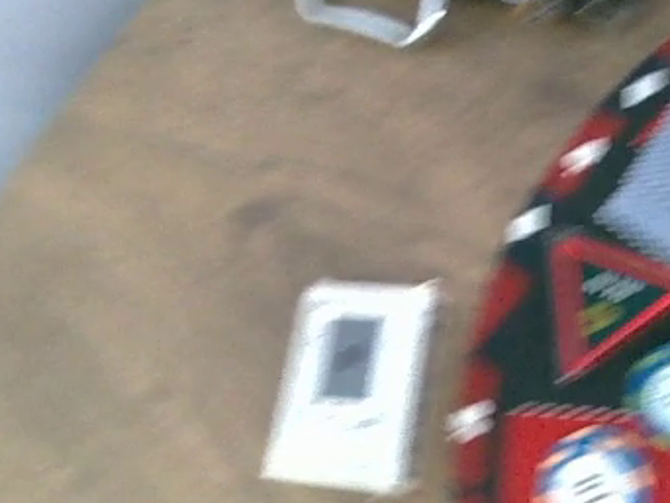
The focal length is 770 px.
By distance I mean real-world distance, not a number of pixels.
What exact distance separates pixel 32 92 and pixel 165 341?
0.28 meters

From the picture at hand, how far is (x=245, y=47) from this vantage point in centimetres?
50.0

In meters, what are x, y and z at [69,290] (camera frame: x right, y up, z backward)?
(-0.161, -0.025, -0.493)

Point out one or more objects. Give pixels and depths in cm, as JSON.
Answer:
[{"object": "white-edged card", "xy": [349, 384], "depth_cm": 34.2}]

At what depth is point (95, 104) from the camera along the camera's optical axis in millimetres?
555

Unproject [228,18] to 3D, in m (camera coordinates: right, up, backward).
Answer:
(-0.068, 0.153, -0.520)

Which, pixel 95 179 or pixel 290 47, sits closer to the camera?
pixel 290 47

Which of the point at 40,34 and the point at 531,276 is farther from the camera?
the point at 40,34

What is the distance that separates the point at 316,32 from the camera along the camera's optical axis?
1.552 feet

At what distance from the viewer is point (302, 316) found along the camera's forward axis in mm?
394

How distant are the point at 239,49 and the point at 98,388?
22.4 cm

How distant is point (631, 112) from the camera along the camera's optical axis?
0.34 m

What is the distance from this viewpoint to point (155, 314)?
448 millimetres

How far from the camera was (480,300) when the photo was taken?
1.137 ft

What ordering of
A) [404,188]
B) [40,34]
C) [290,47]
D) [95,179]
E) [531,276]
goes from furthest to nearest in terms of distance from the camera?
1. [40,34]
2. [95,179]
3. [290,47]
4. [404,188]
5. [531,276]

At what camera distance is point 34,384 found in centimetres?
47.6

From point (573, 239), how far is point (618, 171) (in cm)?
3.8

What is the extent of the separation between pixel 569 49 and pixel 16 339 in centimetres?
37.1
